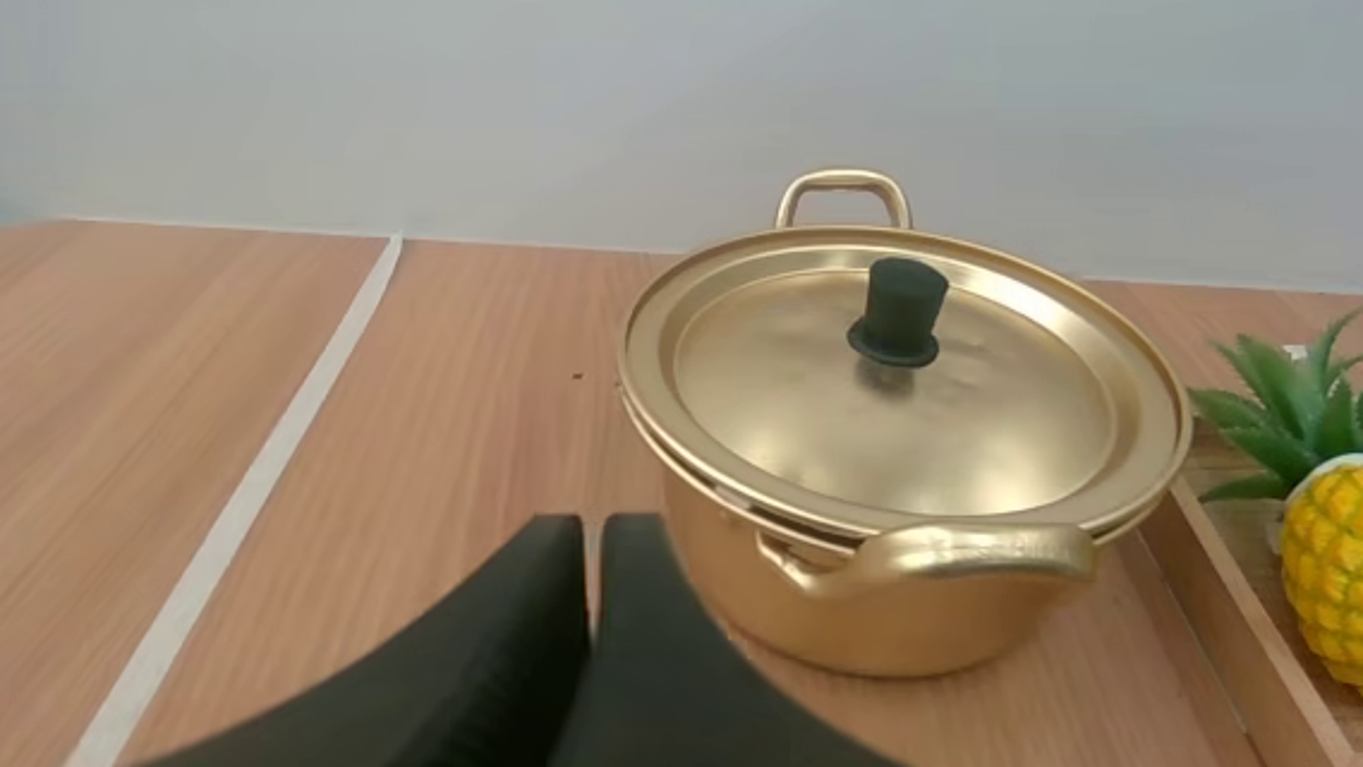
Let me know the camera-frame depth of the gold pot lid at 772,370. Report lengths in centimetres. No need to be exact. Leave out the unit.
28
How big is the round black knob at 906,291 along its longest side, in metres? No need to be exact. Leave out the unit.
0.03
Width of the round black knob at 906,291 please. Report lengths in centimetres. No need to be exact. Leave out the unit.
2
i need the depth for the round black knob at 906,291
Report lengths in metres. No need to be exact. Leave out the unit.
0.27
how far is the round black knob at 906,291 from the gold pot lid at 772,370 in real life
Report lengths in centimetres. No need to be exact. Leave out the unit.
5
